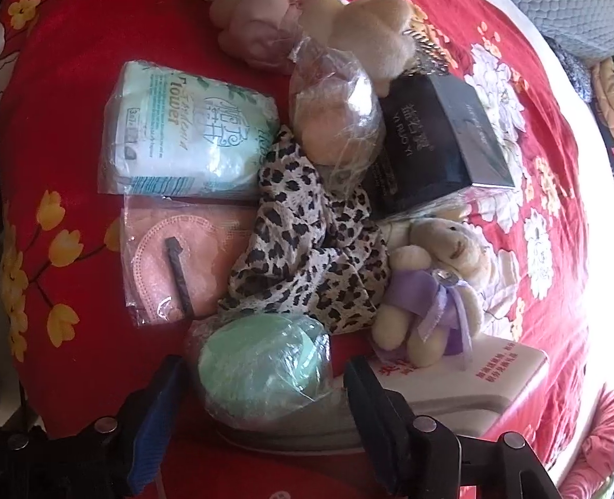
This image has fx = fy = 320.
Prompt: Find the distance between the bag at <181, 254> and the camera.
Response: 0.111 m

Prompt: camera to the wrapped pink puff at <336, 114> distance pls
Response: 0.116 m

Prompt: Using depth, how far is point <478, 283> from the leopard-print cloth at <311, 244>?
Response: 0.110 m

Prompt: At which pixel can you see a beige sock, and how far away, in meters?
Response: I can't tell, because I don't see any beige sock.

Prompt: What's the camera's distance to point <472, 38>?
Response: 0.311 m

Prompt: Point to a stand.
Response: I'd need a view that shows the stand, and this one doesn't.

